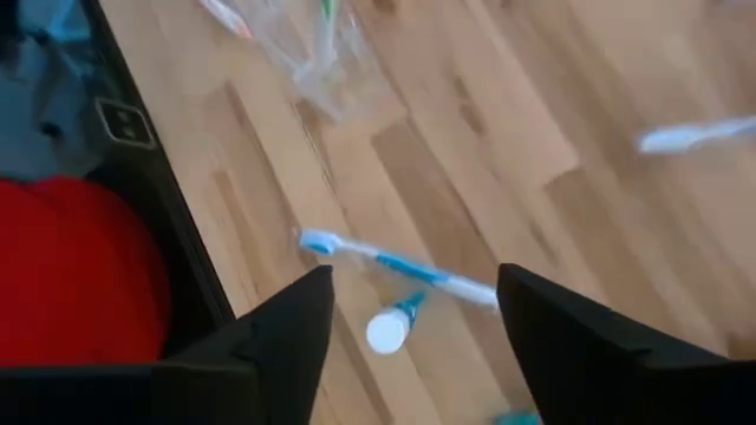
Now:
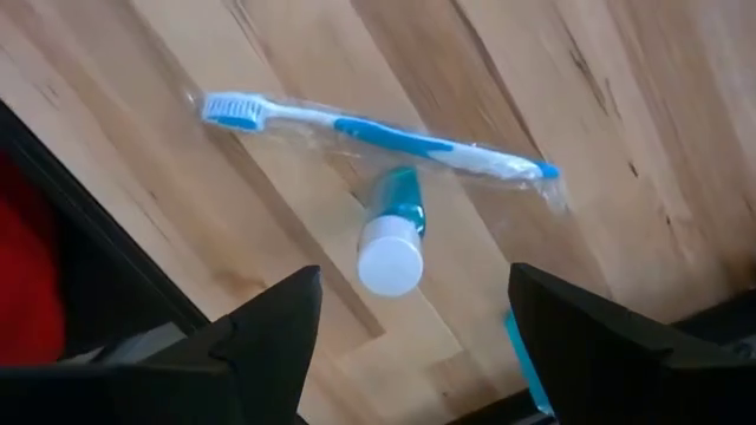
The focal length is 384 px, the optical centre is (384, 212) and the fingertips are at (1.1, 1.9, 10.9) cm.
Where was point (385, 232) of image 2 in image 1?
[388, 314]
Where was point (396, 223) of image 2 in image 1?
[397, 312]
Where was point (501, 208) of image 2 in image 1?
[483, 328]
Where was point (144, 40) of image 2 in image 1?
[278, 198]
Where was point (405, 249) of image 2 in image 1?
[398, 326]
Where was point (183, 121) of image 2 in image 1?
[287, 245]
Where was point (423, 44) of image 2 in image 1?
[436, 215]
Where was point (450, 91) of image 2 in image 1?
[451, 244]
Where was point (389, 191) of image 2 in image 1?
[403, 300]
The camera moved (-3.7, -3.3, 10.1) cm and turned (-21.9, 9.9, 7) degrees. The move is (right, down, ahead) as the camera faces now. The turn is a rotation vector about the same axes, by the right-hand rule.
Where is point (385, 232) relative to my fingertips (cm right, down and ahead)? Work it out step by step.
In image 1: (388, 314)
Lens distortion: small
With the camera's turn undone = (388, 314) rotated by (21.9, -9.9, -7) degrees = (325, 168)
Parallax in y = 168 - 232 = -64 px
Pixels from centre = 168 - 212 = -44 px
Depth = (focal length * move down - pixels from centre * move ahead) / parallax = (384 * (-3.3) - (-44) * 10.1) / (-64) = (-1267.2 - (-444.4)) / (-64) = -822.8 / (-64) = 12.9 cm
Right of the camera = (x - centre x) * depth / focal length = (385 - 384) * 12.9 / 384 = 0.0 cm
Down from the camera = (y - centre y) * depth / focal length = (232 - 212) * 12.9 / 384 = 0.7 cm
From the fingertips = (right, down, depth) - fingertips = (0.0, 0.7, 12.9) - (1.1, 1.9, 10.9) = (-1.1, -1.2, 2.0) cm
Would closing now pinch that exact spot? no
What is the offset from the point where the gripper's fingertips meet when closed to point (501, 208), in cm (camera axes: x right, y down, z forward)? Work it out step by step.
In image 1: (483, 328)
Lens distortion: small
With the camera's turn undone = (483, 328) rotated by (21.9, -9.9, -7) degrees = (416, 169)
Parallax in x = 416 - 501 = -85 px
Pixels from centre = 416 - 384 = 32 px
Depth = (focal length * move right - pixels from centre * move ahead) / parallax = (384 * (-3.7) - 32 * 10.1) / (-85) = (-1420.8 - 323.2) / (-85) = -1744 / (-85) = 20.5 cm
Right of the camera = (x - centre x) * depth / focal length = (501 - 384) * 20.5 / 384 = 6.2 cm
Down from the camera = (y - centre y) * depth / focal length = (208 - 212) * 20.5 / 384 = -0.2 cm
From the fingertips = (right, down, depth) - fingertips = (6.2, -0.2, 20.5) - (1.1, 1.9, 10.9) = (5.1, -2.1, 9.6) cm
Would closing now pinch that exact spot? no
